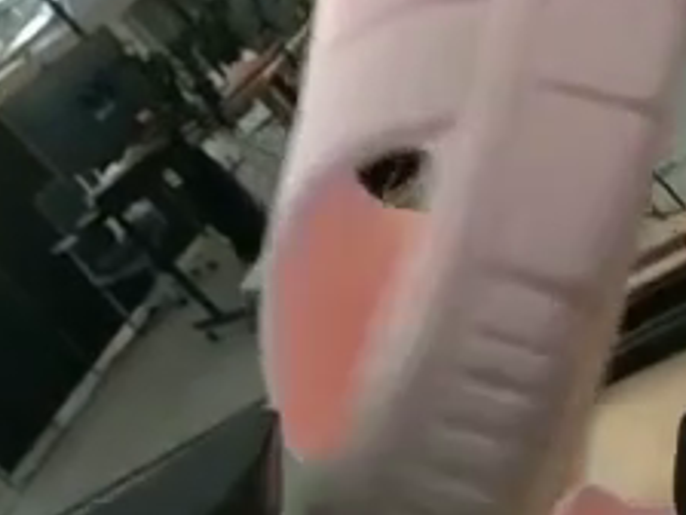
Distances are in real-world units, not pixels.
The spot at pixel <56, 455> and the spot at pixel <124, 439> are eighty centimetres apart.
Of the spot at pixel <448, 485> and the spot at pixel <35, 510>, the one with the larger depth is the spot at pixel <35, 510>.
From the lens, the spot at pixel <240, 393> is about four hundred two centimetres away.
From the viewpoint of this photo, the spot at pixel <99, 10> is four hundred ninety-six centimetres away.
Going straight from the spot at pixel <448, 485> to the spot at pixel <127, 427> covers four hundred eighty-nine centimetres.
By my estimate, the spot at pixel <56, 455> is five hundred twenty-eight centimetres from the camera.
